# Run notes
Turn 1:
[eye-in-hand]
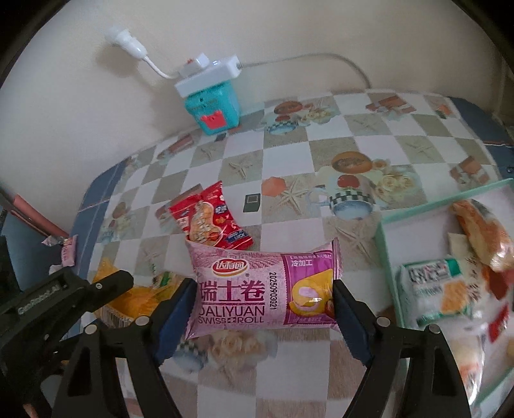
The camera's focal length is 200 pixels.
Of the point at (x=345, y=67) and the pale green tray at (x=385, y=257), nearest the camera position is the pale green tray at (x=385, y=257).
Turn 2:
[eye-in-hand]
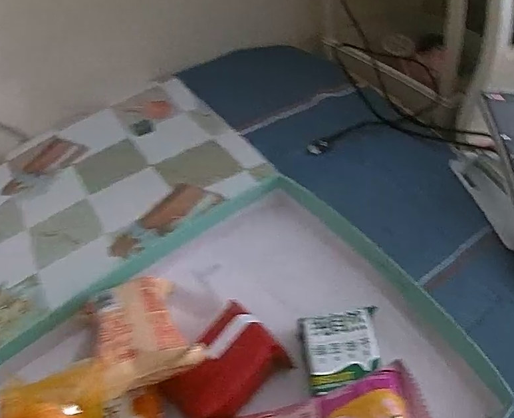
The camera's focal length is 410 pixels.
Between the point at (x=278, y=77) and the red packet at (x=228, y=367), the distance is 37.1 cm.
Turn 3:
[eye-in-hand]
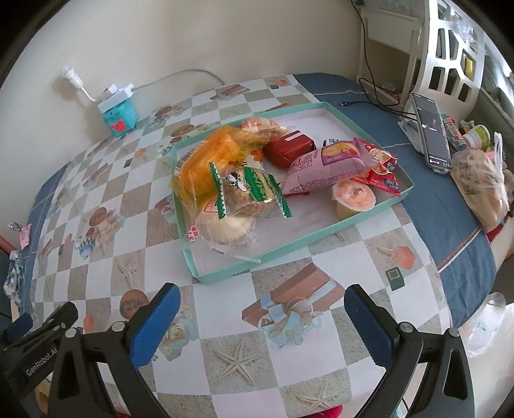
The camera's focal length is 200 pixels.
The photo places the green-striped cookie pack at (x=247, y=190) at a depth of 17.8 cm.
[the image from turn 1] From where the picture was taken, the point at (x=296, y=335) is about 15.3 cm away.
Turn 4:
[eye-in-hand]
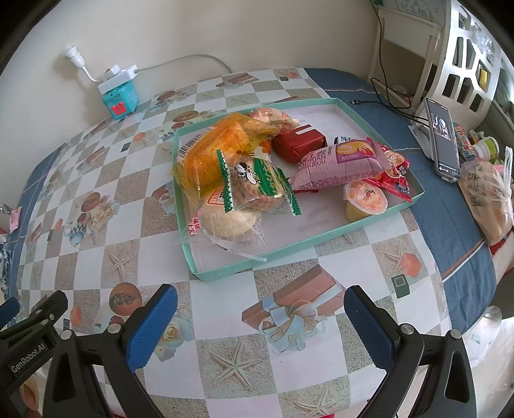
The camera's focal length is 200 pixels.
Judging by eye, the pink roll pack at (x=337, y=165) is 17.7 cm from the camera.
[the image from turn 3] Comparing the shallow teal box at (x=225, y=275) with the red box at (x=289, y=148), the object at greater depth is the red box.
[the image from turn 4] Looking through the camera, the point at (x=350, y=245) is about 19.4 cm away.
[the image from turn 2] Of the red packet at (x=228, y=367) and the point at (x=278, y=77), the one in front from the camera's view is the red packet at (x=228, y=367).
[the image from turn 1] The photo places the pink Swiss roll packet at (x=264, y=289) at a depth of 9.2 cm.
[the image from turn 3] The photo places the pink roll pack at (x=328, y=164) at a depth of 18.0 cm.
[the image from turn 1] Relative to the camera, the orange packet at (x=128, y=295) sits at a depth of 13.0 cm.
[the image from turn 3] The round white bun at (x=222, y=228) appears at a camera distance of 17.3 cm.
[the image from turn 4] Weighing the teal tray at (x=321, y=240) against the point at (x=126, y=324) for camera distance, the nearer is the point at (x=126, y=324).
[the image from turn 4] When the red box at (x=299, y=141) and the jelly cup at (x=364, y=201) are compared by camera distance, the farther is the red box.
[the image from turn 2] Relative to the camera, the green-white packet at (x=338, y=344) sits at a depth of 21.7 cm.
